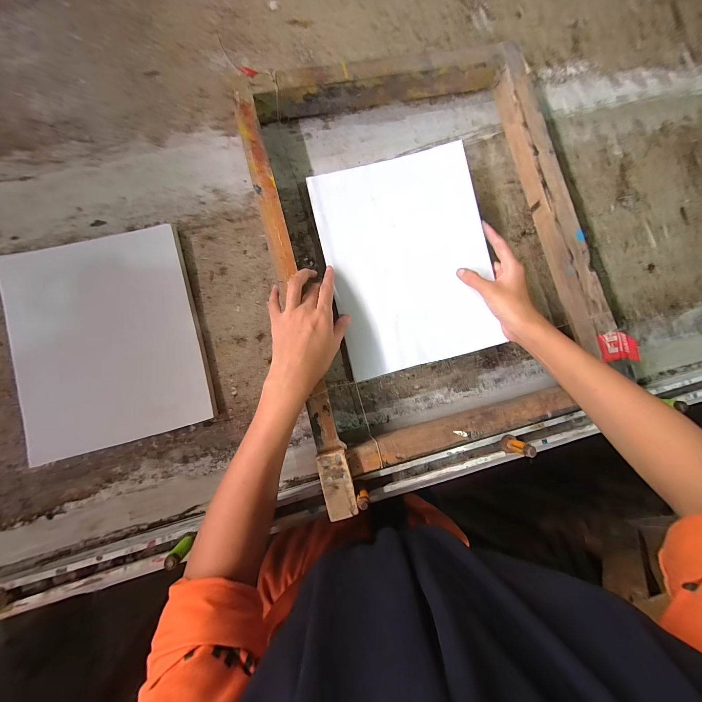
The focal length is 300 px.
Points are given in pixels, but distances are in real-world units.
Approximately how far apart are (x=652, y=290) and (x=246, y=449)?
596 mm

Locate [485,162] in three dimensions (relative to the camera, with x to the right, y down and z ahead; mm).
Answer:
(202, -282, 444)

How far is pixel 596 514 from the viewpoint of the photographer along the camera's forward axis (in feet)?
2.697

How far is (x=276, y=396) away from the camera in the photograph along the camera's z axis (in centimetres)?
28.5

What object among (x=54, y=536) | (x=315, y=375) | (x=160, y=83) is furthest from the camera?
(x=160, y=83)

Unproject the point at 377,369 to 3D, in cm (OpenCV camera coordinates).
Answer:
(3.4, 2.3, 37.5)

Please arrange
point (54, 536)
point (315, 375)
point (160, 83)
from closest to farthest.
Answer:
point (315, 375) → point (54, 536) → point (160, 83)

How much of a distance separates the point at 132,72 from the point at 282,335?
446 millimetres

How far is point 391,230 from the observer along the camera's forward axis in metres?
0.388

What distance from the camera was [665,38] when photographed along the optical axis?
1.606ft

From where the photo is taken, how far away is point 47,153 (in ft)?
1.276

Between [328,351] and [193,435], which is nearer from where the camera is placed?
[328,351]

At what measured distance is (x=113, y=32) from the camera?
1.351 ft

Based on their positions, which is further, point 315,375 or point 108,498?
point 108,498

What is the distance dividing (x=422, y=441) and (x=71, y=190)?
547mm

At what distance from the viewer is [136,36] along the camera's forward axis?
1.354ft

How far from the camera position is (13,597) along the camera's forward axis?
0.303m

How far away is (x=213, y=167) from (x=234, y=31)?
0.217 metres

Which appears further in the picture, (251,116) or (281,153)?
(281,153)

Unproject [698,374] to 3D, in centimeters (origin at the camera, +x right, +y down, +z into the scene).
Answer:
(47.3, 3.2, 40.2)

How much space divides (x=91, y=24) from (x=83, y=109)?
0.130 meters

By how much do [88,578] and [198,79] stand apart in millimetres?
635

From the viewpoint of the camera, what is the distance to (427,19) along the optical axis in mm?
456
